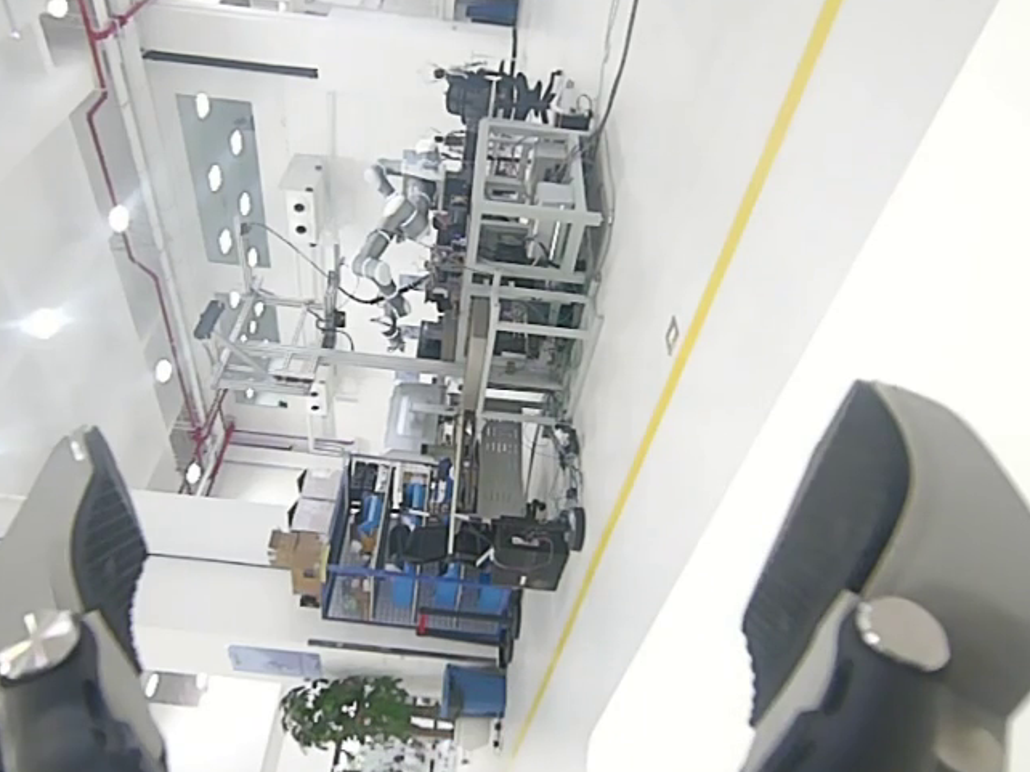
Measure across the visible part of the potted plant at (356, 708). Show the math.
True size ≈ 116.3 cm
Endpoints: (282, 719), (424, 699)
Size in the image = √((424 - 282)² + (719 - 699)²) = 143 px
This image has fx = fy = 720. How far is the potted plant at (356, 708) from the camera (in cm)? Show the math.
Distance from the camera = focal length × true size / size in the image = 720 × 116.3 / 143 = 585.6 cm
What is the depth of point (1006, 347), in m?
0.283
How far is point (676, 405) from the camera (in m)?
2.808
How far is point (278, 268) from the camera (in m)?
6.239
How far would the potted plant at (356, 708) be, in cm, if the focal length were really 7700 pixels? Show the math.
Distance from the camera = focal length × true size / size in the image = 7700 × 116.3 / 143 = 6262.3 cm
